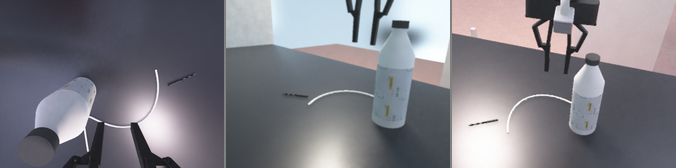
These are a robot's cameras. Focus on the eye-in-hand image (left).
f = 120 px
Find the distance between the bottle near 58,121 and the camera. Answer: approximately 12.8 centimeters
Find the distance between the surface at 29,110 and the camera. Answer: approximately 30.4 centimeters
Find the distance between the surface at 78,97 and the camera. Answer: approximately 16.7 centimeters
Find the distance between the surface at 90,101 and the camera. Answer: approximately 20.1 centimeters
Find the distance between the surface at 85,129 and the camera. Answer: approximately 32.1 centimeters
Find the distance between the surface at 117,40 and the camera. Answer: approximately 27.9 centimeters
